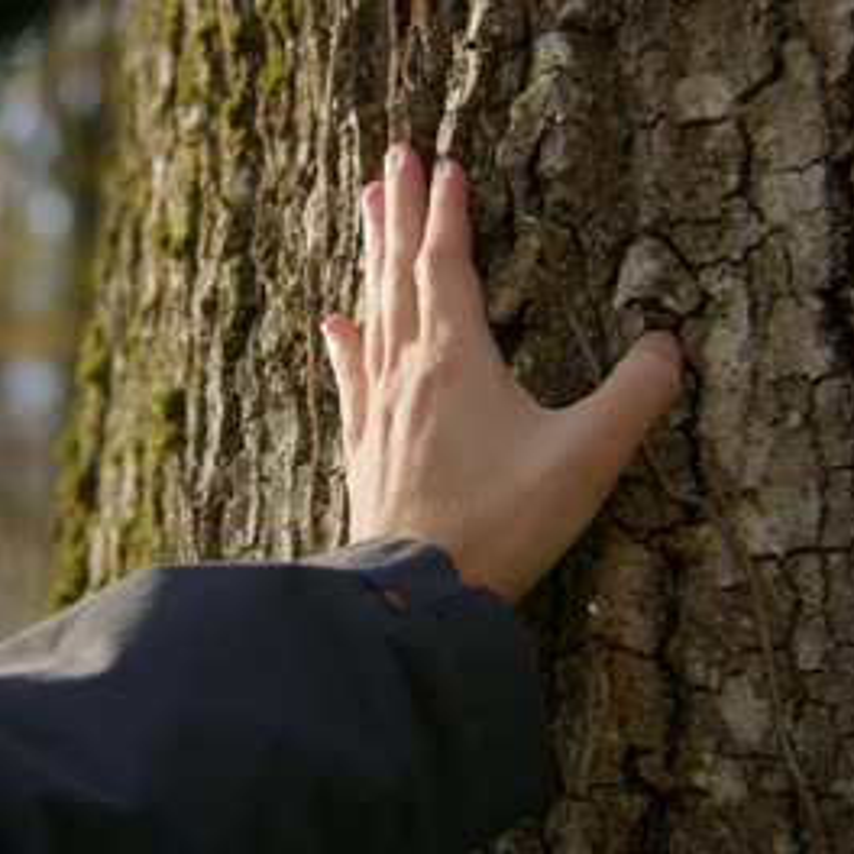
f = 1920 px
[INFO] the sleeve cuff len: 0.115 meters
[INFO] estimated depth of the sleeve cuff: 0.726 meters
